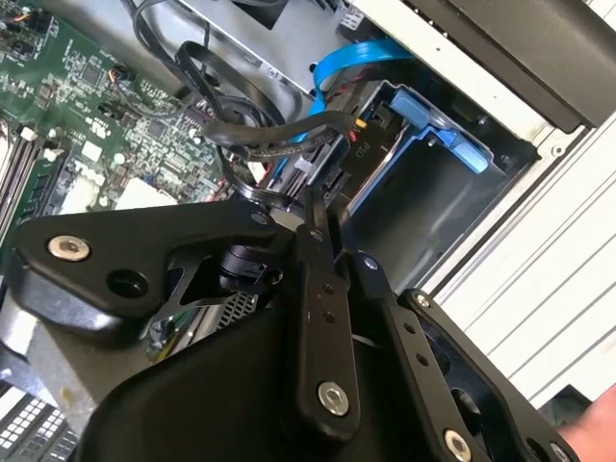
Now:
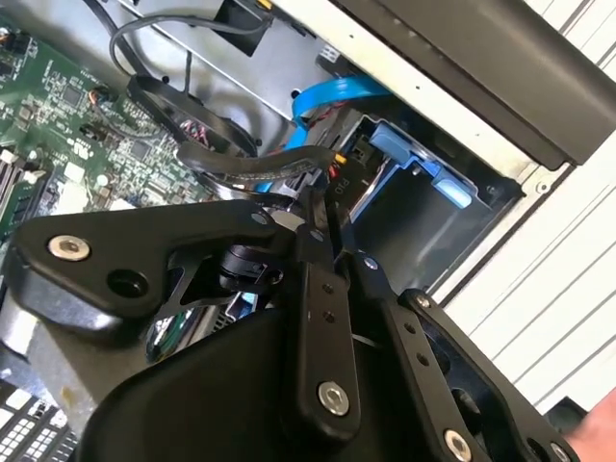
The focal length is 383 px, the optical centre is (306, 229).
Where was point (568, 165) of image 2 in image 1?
[583, 127]
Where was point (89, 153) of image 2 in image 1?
[107, 132]
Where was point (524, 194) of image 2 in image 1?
[539, 157]
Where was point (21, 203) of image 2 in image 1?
[40, 180]
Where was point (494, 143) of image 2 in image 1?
[511, 106]
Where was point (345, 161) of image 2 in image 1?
[365, 125]
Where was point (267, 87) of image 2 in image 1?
[285, 60]
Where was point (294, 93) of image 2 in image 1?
[311, 67]
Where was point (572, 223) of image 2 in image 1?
[581, 207]
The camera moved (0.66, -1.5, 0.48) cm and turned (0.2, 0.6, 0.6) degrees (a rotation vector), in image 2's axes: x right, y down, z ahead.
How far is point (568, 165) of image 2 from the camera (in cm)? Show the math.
In image 1: (583, 127)
Lens distortion: small
Without the rotation = (583, 127) rotated by (-0.2, -0.6, -0.6) degrees = (576, 126)
Shift in y = 126 − 165 = -39 px
Pixels from centre = 126 − 229 = -103 px
Depth = (focal length × move down − pixels from centre × move ahead) ÷ shift = (383 × (-1.5) − (-103) × 0.48) ÷ (-39) = (-574.5 − (-49.44)) ÷ (-39) = -525.06 ÷ (-39) = 13.5 cm
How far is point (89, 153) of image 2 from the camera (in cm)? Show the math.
In image 1: (107, 132)
Lens distortion: small
Without the rotation = (107, 132) rotated by (-0.2, -0.6, -0.6) degrees = (101, 135)
Shift in y = 135 − 153 = -18 px
Pixels from centre = 135 − 229 = -94 px
Depth = (focal length × move down − pixels from centre × move ahead) ÷ shift = (383 × (-1.5) − (-94) × 0.48) ÷ (-18) = (-574.5 − (-45.12)) ÷ (-18) = -529.38 ÷ (-18) = 29.4 cm
